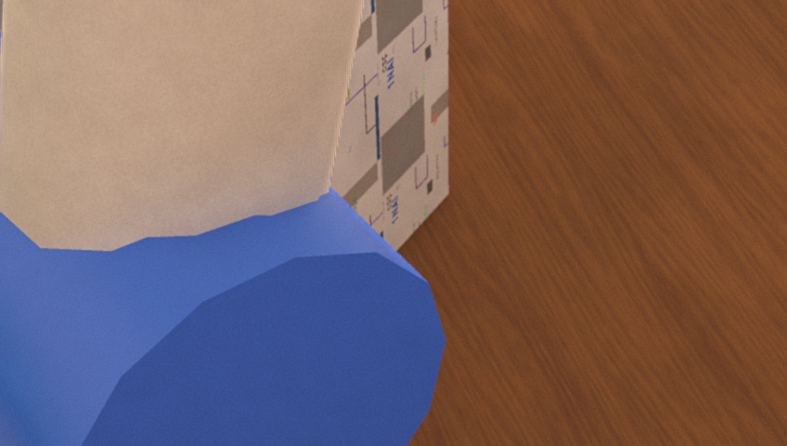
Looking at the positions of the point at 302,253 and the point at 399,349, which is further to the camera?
the point at 399,349

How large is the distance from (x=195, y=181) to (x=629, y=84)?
1.411ft

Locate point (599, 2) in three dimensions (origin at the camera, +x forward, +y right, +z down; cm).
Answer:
(82.3, 9.7, -10.3)

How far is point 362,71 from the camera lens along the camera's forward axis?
621 millimetres

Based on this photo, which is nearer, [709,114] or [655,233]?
[655,233]

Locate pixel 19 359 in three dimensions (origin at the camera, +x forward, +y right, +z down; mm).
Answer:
(392, -83, 30)

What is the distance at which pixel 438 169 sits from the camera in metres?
0.708

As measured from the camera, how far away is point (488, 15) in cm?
81.8

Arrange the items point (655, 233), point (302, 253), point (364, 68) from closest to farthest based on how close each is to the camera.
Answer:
point (302, 253) → point (364, 68) → point (655, 233)

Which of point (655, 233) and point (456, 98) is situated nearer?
point (655, 233)

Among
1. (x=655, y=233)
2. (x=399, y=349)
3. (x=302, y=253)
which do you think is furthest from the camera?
(x=655, y=233)

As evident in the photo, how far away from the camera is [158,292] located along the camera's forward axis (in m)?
0.376

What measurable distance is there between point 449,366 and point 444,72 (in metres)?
0.114

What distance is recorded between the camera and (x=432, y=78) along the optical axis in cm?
67.2

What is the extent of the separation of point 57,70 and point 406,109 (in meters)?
0.304

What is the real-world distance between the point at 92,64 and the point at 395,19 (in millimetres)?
275

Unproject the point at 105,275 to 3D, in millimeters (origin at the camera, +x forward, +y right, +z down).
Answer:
(384, -63, 11)

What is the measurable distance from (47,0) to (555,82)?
0.441 meters

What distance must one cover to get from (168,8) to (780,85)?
1.556 ft

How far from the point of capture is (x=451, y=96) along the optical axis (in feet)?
2.541

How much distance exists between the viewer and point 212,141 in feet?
1.220

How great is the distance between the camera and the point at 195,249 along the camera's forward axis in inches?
15.04

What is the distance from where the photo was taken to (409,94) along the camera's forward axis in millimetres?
661
